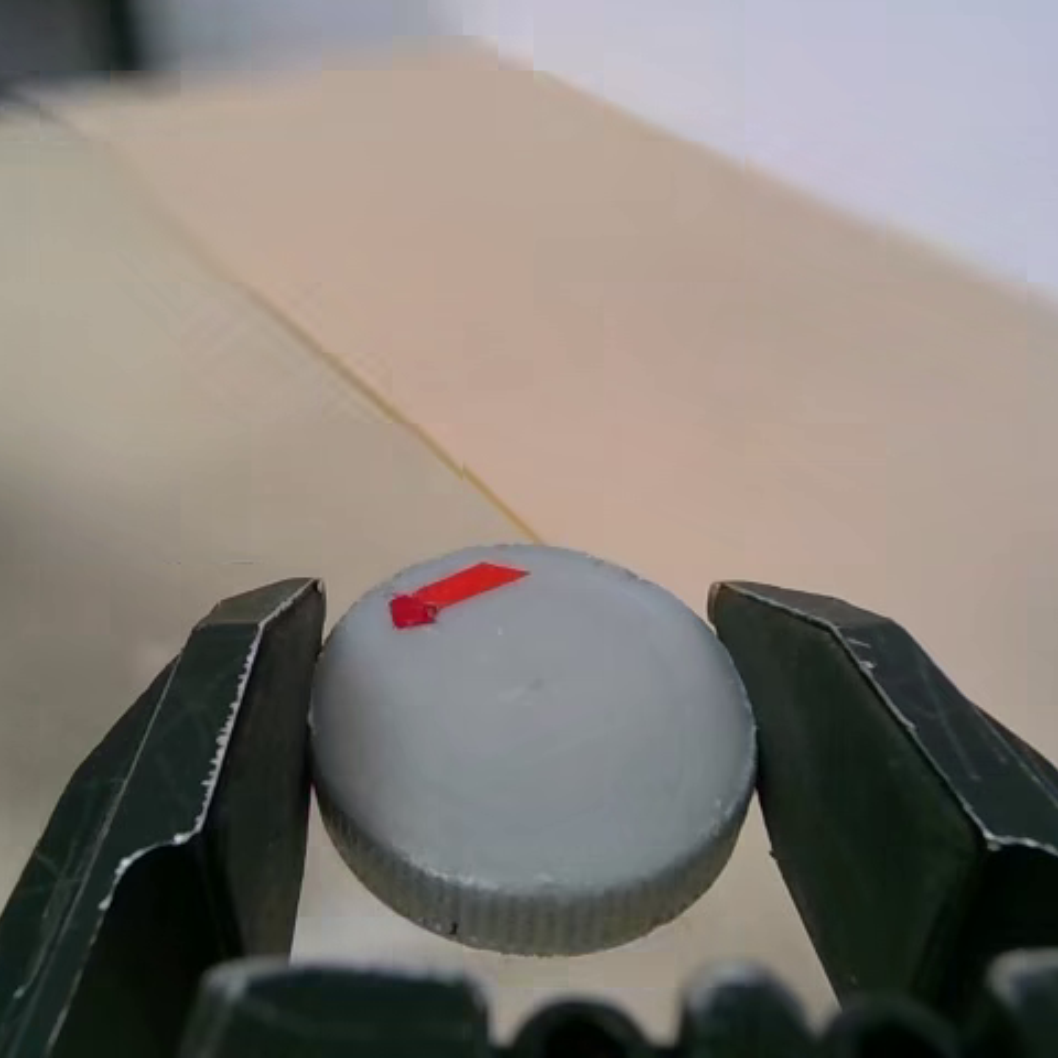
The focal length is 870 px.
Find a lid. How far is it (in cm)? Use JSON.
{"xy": [527, 746], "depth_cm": 8.1}
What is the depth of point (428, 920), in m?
0.076
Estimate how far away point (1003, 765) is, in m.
0.061
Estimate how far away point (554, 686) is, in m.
0.086
